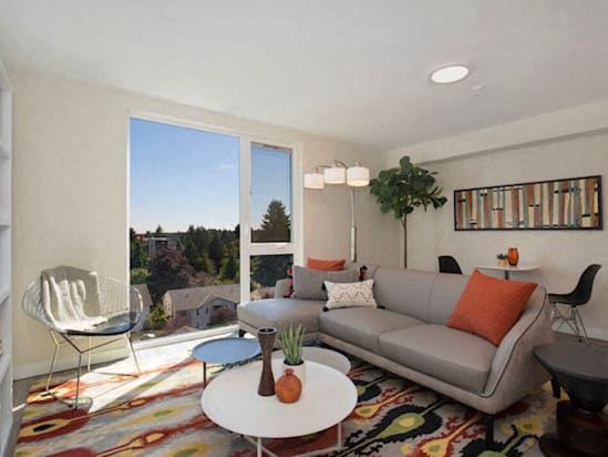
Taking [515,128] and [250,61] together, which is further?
[515,128]

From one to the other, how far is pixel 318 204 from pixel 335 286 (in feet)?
5.72

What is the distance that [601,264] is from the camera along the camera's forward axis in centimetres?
397

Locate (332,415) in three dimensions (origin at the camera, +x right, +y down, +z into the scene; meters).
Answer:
(0.13, 0.85, 1.65)

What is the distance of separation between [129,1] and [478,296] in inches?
115

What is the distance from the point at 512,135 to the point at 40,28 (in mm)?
4694

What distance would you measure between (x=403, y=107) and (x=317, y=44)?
5.27 ft

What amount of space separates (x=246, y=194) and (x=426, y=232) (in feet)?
9.64

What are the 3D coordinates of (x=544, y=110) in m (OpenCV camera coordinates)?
(2.61, -1.28, 3.95)

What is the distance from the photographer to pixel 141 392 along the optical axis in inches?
103

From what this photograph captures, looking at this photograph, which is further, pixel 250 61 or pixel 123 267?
pixel 123 267

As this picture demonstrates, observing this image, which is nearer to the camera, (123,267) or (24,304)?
(24,304)

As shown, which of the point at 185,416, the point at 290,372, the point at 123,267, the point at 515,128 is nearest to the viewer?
the point at 290,372

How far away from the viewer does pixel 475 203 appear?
5.06 meters

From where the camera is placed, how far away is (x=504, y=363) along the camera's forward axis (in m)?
1.96

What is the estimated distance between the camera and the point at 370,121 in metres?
4.40

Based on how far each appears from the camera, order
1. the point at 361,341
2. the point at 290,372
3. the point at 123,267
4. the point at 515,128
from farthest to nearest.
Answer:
the point at 515,128
the point at 123,267
the point at 361,341
the point at 290,372

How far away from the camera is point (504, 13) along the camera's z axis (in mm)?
2285

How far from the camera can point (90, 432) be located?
6.89ft

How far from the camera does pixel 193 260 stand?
400cm

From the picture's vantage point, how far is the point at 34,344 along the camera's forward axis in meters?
3.00

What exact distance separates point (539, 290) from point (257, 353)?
1.93 m

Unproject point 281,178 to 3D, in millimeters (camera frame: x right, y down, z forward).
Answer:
(-294, -666, 4783)
